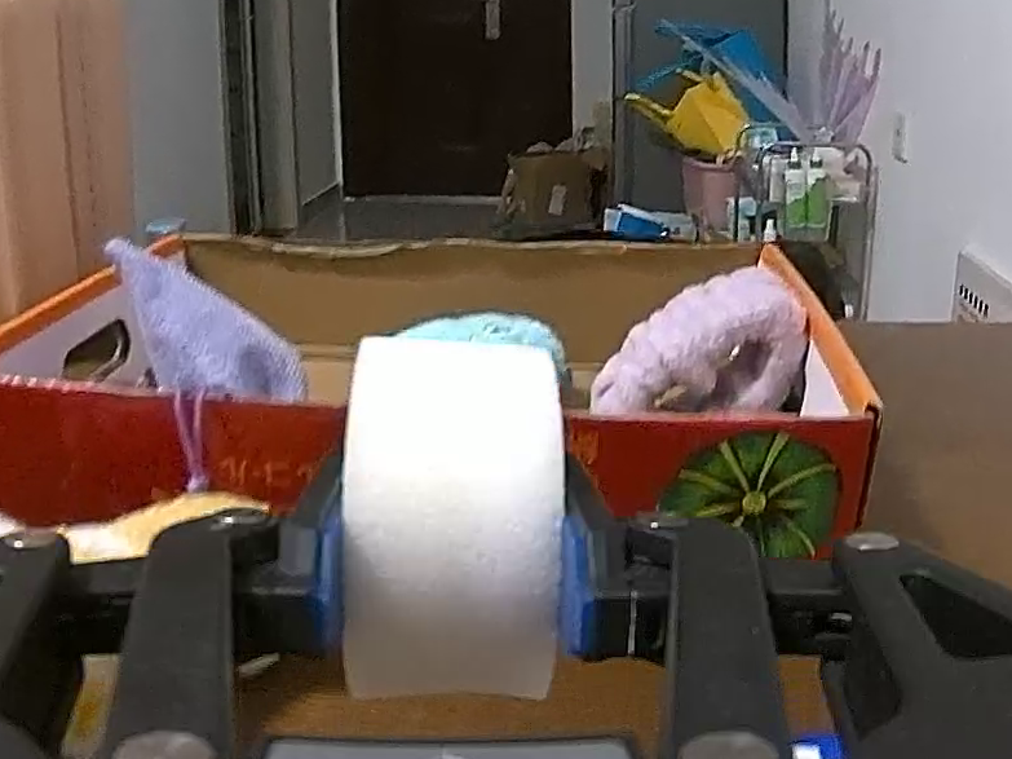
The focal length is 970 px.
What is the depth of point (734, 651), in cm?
7.1
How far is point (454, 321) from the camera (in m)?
0.472
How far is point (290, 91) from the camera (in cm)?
414.8
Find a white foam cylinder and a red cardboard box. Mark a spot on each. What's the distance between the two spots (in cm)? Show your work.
White foam cylinder: at (451, 511), depth ~ 11.6 cm
Red cardboard box: at (707, 459), depth ~ 28.0 cm
Difference across the image ~ 8.4 cm
Depth difference = 28.0 - 11.6 = 16.4 cm
Straight-line distance = sqrt(difference across the image**2 + depth difference**2) = sqrt(8.4**2 + 16.4**2) = 18.4 cm
